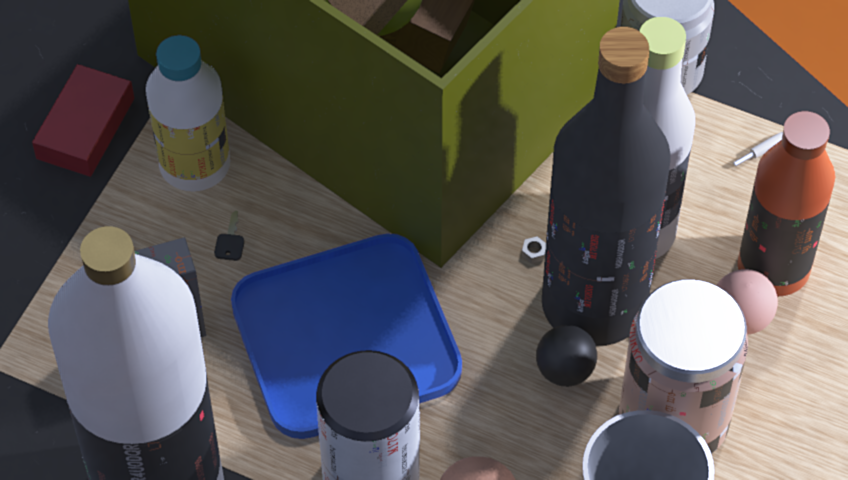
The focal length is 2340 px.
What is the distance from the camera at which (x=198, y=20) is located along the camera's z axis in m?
1.671

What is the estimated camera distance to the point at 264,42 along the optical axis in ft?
5.327

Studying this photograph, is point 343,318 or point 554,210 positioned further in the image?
point 343,318

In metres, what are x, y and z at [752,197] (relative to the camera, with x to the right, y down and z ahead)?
(0.226, -0.029, 1.607)

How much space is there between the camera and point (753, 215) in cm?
161.3

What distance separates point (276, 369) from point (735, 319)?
332 millimetres

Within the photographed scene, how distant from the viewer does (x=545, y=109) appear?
1.672 metres

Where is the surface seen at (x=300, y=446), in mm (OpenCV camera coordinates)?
(-85, 142, 1607)

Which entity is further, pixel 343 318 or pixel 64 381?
pixel 343 318

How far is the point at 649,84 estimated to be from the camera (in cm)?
152.9

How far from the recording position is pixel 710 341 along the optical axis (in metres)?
1.503

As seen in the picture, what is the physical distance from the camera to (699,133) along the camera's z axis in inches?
68.75

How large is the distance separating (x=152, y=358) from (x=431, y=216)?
32.6 centimetres

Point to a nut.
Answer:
(533, 256)

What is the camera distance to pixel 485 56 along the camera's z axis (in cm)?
152.4

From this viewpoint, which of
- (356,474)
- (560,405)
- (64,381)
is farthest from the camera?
(560,405)

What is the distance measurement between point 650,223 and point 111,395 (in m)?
0.380

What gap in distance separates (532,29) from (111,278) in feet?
1.254
